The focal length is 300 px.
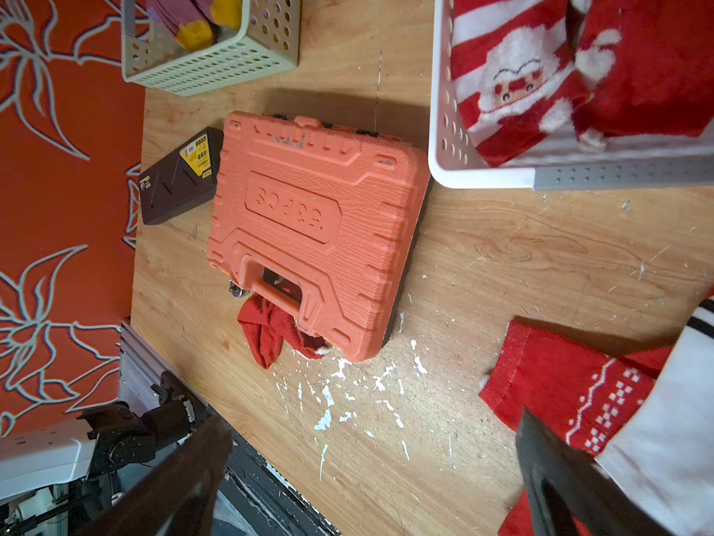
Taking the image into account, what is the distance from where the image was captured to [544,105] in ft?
0.642

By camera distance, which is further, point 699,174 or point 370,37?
point 370,37

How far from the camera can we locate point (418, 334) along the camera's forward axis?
0.302 meters

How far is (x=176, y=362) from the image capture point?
23.30 inches

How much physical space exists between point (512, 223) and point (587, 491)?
21.3cm

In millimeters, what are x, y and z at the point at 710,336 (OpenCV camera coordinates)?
(211, 38, 168)

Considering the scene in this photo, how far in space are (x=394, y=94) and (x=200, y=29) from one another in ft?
1.090

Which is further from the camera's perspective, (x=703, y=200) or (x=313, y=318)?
(x=313, y=318)

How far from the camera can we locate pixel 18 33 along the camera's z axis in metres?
0.500

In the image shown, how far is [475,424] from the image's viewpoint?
0.900 feet

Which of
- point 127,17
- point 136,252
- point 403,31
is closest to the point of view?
point 403,31

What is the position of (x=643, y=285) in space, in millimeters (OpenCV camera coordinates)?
(202, 12, 200)

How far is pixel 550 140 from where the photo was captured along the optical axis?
0.217 m

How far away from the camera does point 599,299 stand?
0.705ft

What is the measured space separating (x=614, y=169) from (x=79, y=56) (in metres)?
0.812

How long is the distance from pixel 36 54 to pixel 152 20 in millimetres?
221

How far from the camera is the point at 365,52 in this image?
317 millimetres
